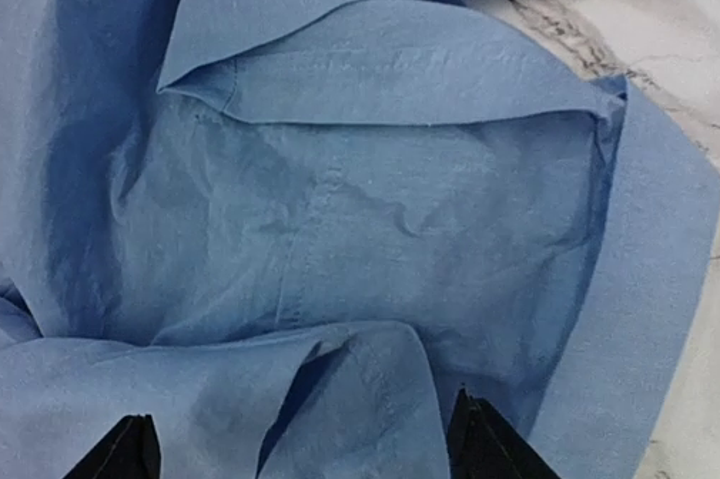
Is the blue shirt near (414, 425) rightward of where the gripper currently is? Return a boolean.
true
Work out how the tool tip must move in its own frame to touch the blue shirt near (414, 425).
right 0.039 m / down 0.040 m / forward 0.032 m
